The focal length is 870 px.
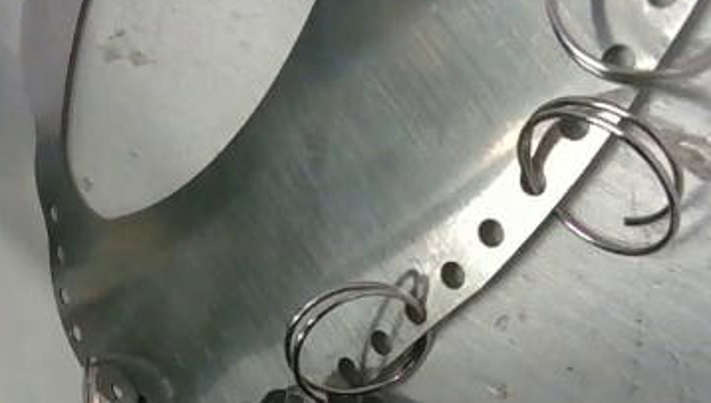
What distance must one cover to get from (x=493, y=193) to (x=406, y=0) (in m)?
0.031

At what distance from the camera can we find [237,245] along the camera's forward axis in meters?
0.163

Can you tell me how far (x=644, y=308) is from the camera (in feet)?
0.374

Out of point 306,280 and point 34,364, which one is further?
point 34,364

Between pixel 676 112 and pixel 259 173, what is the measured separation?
74 millimetres

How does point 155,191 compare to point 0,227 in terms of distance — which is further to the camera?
point 0,227

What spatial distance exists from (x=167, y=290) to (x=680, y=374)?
106mm

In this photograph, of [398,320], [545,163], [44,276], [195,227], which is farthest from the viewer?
[44,276]

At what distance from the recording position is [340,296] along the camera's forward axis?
14.8 centimetres

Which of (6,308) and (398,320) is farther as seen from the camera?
(6,308)

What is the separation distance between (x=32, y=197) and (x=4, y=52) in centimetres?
3.4

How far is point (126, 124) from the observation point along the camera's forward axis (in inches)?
7.07

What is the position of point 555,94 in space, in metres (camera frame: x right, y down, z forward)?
(0.026, -0.014, 0.117)

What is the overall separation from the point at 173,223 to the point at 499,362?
7.6cm

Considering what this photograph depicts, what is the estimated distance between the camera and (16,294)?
22.2cm

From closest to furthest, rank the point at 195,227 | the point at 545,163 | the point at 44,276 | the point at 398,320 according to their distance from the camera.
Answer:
1. the point at 545,163
2. the point at 398,320
3. the point at 195,227
4. the point at 44,276

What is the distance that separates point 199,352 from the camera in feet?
0.574

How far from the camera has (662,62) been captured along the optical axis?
108mm

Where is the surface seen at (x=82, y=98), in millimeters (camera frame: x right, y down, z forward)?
(-59, -22, 188)

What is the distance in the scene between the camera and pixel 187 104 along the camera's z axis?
167 mm

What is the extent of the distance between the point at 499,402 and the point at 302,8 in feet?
0.231

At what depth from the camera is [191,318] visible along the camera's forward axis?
175 millimetres

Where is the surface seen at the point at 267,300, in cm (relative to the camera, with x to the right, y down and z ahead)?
(-1.6, 1.9, 16.0)
